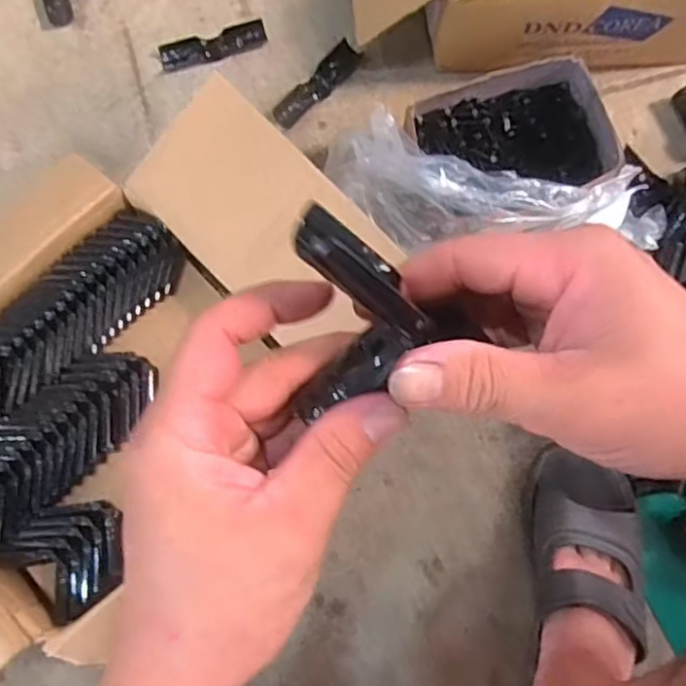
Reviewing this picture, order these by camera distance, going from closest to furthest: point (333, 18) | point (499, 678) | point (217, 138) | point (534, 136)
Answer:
1. point (217, 138)
2. point (499, 678)
3. point (534, 136)
4. point (333, 18)

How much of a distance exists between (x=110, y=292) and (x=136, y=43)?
38.1 cm

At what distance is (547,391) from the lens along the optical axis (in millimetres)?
223

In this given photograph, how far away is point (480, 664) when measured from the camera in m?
0.654

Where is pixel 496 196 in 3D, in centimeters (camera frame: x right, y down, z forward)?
(14.2, -13.6, 62.8)

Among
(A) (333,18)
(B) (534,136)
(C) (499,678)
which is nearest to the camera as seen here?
(C) (499,678)

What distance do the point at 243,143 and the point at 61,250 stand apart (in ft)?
0.661

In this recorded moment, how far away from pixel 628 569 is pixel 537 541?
0.084m

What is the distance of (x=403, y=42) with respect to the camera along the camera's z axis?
2.671 feet

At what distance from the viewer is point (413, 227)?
2.151ft

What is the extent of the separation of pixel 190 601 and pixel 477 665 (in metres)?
0.528

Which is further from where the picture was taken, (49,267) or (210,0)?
(210,0)

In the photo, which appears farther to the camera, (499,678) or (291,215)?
(499,678)

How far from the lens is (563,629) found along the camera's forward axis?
1.922 feet

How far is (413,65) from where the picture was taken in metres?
0.806

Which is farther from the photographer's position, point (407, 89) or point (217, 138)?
point (407, 89)

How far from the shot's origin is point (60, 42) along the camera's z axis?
0.826m

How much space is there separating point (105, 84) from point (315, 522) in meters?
0.748

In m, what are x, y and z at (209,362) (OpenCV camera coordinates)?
(-0.047, 0.007, 0.234)

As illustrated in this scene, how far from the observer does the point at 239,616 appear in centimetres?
21.6

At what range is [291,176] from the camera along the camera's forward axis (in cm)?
58.6

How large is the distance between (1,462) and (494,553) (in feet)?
1.558

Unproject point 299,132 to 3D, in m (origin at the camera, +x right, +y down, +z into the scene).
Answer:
(-0.051, -0.249, 0.788)
